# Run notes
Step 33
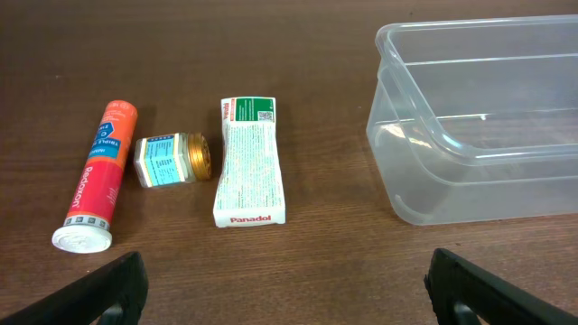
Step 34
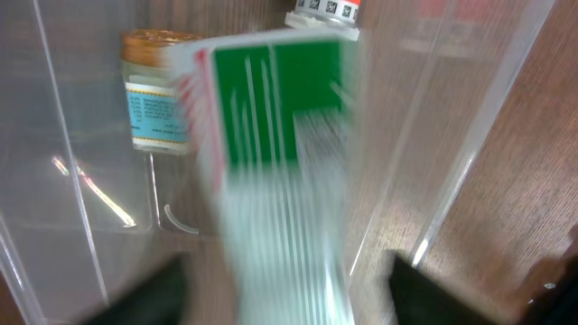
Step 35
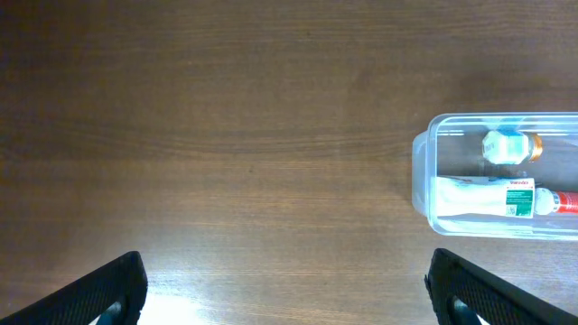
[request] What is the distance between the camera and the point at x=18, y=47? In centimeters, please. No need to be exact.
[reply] 49
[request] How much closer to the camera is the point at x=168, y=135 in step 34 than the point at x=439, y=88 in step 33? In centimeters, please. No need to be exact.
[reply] 13
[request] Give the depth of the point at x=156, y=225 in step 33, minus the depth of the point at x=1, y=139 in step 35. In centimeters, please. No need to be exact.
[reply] -26
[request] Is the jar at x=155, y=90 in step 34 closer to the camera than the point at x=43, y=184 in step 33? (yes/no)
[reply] Yes
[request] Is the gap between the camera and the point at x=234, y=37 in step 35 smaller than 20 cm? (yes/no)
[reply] No
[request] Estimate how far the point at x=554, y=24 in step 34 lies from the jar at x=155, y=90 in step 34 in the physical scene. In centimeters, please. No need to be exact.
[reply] 21
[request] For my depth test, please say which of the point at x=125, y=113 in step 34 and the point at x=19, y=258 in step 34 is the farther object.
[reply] point at x=19, y=258 in step 34
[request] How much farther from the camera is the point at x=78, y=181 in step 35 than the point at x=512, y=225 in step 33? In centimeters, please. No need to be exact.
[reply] 24
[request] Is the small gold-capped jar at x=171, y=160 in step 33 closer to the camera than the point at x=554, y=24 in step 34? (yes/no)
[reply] No
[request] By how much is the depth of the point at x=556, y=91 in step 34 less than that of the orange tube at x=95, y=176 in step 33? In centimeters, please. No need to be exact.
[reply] 4
